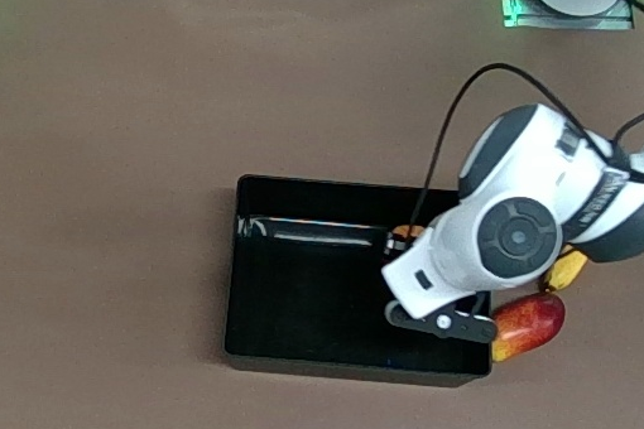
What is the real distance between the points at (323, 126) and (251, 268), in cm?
24.4
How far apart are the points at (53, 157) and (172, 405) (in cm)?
40.3
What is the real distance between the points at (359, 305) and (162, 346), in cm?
26.9
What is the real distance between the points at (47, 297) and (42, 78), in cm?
34.3
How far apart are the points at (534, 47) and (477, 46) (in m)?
0.09
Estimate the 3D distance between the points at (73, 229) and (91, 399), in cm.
24.3
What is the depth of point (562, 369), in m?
1.08
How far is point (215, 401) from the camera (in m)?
1.07
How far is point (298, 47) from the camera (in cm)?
122.9
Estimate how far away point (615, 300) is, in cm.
111.8
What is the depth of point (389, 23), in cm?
124.8
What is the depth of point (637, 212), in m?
0.73
